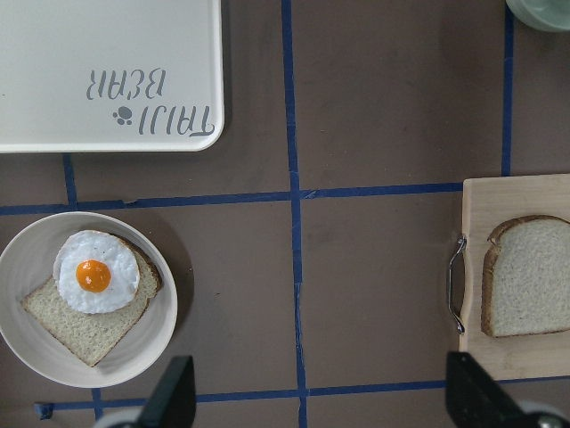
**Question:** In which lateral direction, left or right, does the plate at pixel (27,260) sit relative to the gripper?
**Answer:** left

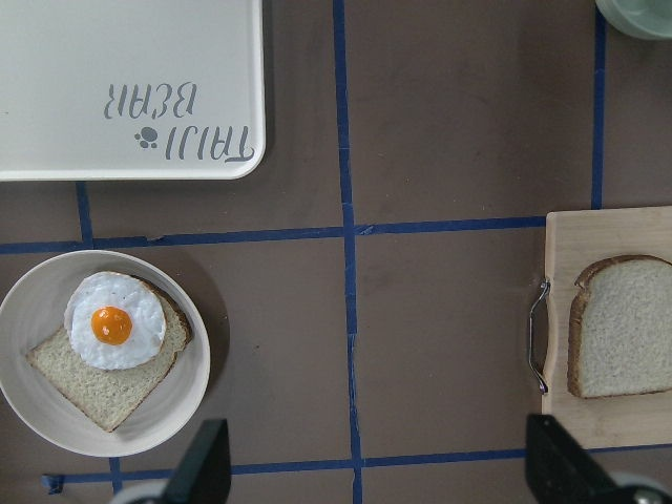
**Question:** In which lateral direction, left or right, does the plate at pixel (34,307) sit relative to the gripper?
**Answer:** left

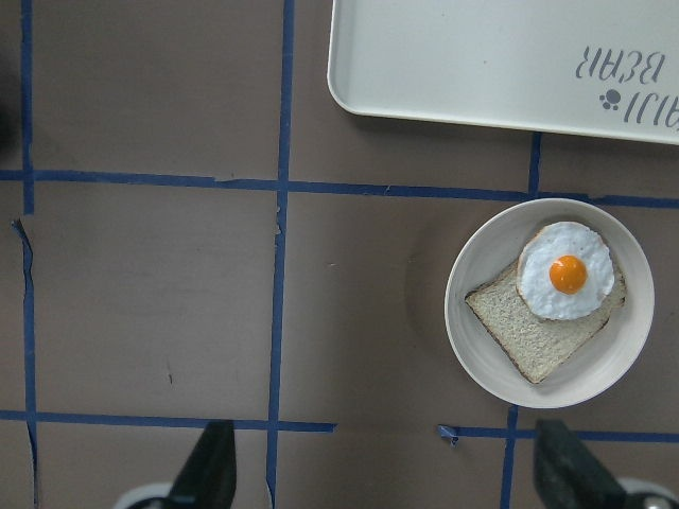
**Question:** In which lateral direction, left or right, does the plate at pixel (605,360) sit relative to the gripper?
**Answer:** right

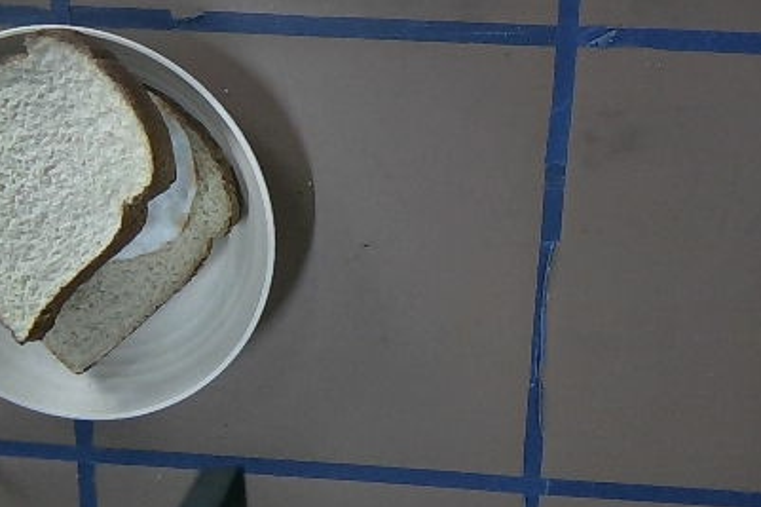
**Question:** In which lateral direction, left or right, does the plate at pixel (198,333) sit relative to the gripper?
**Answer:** left

